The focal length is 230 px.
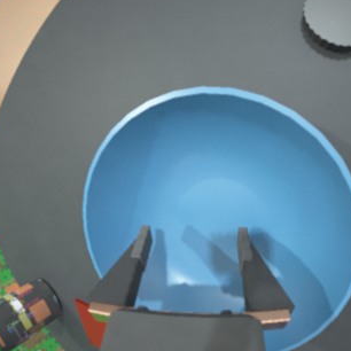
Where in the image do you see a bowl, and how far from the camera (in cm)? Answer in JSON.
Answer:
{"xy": [217, 188], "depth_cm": 14.9}

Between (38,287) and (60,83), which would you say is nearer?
(60,83)

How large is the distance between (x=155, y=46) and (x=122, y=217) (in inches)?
5.14

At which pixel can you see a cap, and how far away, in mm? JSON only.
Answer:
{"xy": [336, 21], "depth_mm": 92}

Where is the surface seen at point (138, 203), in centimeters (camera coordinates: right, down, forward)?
(-2.7, 2.0, 16.3)

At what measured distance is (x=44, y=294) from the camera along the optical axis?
0.26m

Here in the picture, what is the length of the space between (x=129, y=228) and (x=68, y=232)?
0.367ft

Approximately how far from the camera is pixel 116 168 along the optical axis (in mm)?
146

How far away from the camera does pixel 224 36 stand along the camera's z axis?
13.7 centimetres

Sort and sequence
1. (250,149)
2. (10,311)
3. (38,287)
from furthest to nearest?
(38,287), (10,311), (250,149)

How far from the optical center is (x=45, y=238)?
0.851 feet

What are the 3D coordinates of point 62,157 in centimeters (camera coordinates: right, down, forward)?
(-11.7, -1.9, 22.0)

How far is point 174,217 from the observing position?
165 millimetres

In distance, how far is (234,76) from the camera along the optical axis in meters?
0.14

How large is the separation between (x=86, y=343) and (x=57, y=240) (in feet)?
0.59

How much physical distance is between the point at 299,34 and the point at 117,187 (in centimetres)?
15.9

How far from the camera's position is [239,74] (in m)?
0.14

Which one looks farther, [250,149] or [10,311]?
[10,311]

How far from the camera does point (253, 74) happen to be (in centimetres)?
13.3

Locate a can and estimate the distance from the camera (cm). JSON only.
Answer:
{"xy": [19, 314], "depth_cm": 21.3}
